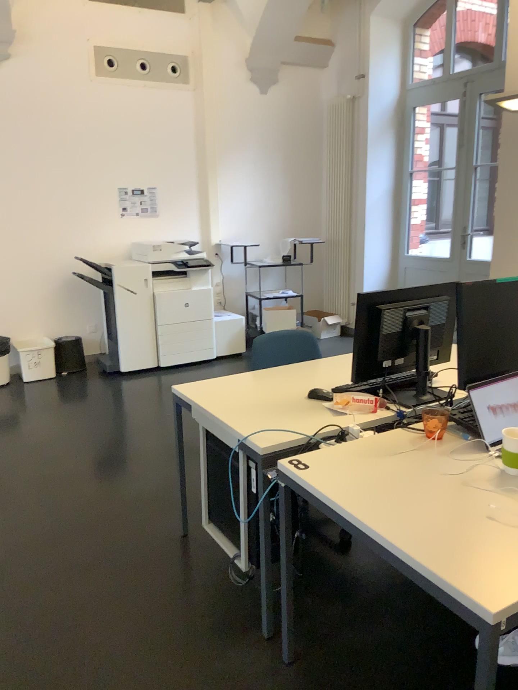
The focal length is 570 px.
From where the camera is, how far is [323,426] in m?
2.05

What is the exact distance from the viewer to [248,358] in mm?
2928

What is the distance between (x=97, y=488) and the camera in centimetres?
315

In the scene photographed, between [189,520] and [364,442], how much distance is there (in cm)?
114

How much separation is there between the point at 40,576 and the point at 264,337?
4.94 feet

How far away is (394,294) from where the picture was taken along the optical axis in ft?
7.29

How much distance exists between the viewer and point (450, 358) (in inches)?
83.8

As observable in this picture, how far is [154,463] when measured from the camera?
3441 millimetres

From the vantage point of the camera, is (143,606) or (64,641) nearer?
(64,641)

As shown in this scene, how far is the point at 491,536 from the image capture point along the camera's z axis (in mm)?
1353

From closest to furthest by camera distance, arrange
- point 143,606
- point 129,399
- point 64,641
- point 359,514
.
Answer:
point 359,514 < point 64,641 < point 143,606 < point 129,399

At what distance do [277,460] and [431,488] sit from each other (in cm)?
48

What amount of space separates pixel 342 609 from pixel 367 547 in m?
0.34

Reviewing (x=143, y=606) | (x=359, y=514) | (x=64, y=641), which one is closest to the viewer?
(x=359, y=514)

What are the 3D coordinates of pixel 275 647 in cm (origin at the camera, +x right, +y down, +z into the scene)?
(6, 108, 199)

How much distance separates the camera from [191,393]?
7.91ft

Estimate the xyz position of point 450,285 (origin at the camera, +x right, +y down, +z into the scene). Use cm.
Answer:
(69, -18, 205)

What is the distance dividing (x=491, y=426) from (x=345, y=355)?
1269 millimetres

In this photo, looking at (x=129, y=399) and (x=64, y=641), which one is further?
(x=129, y=399)

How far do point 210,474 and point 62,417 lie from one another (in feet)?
7.29

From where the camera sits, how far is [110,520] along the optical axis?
2816 mm

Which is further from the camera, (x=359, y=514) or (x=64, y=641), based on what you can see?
(x=64, y=641)

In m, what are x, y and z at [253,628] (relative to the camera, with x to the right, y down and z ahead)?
(-0.02, 1.06, 2.08)
